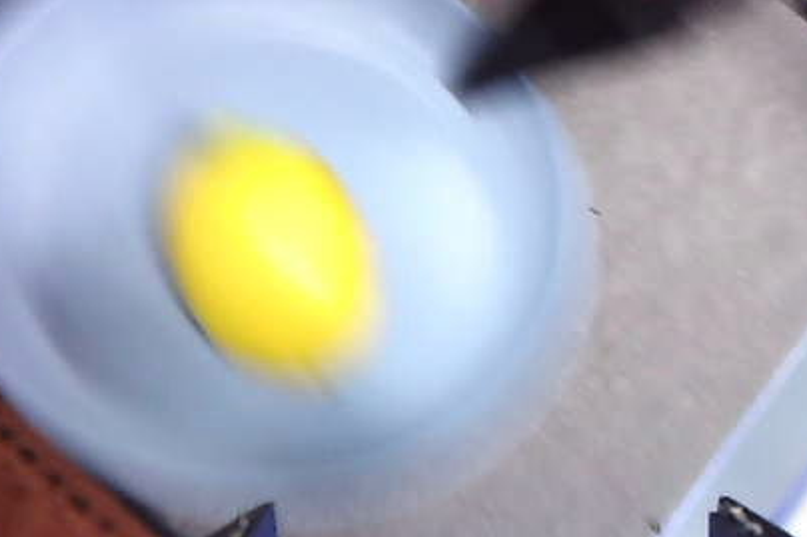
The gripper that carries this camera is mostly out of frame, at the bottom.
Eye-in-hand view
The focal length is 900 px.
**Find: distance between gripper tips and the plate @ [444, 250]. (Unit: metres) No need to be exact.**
It's 0.20 metres.

